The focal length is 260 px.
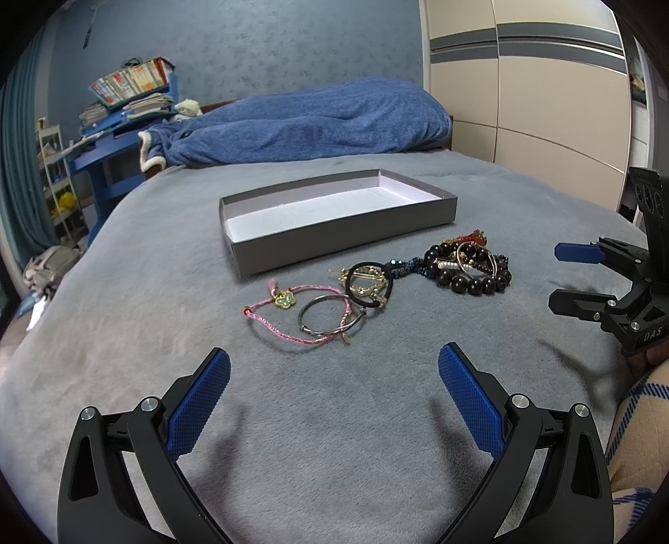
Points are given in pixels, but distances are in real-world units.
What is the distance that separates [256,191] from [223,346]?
0.28m

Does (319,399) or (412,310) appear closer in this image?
(319,399)

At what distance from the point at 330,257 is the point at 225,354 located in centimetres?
16.7

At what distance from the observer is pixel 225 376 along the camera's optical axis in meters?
0.10

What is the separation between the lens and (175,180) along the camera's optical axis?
0.67 metres

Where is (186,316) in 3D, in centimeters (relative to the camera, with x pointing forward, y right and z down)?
(18.9, -12.4, 3.3)

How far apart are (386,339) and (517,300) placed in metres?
0.13

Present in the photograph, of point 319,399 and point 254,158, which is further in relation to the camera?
point 254,158

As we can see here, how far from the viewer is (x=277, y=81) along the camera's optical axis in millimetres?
1385

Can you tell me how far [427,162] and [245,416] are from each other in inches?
34.49

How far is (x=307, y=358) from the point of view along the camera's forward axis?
15.4 cm

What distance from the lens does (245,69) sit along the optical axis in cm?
125.9

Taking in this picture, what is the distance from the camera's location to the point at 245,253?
21.6 centimetres

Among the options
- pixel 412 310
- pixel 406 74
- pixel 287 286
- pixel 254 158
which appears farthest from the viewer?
pixel 406 74

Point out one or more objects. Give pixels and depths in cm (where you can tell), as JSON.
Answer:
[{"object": "metal bangle", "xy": [324, 320]}, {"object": "black hair tie", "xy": [370, 285]}, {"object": "wardrobe", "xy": [543, 84]}, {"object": "pink cord bracelet", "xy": [289, 317]}, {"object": "blue blanket", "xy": [301, 121], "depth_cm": 92.5}, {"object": "empty grey box", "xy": [346, 238], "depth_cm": 25.8}]

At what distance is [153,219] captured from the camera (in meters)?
0.40

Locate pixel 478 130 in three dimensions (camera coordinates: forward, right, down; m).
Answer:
(1.341, 0.971, -0.987)

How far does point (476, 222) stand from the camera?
33.3 centimetres
